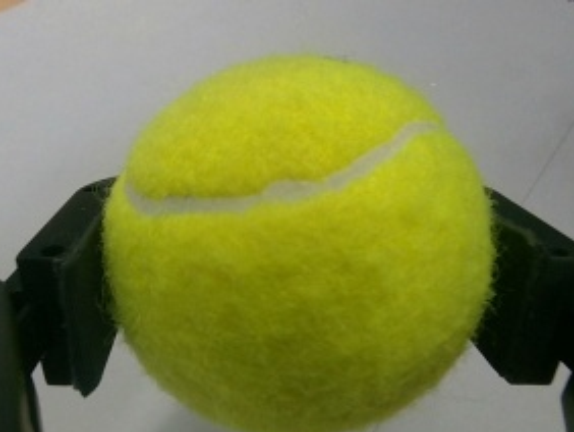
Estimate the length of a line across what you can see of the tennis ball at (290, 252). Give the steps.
Physical size ≈ 6.6 cm
Edges: (140, 363), (451, 135)
Size in pixels = sqrt((451 - 140)^2 + (363 - 135)^2) = 386 px
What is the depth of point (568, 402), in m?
0.076
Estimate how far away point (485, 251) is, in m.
0.074
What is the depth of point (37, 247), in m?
0.079
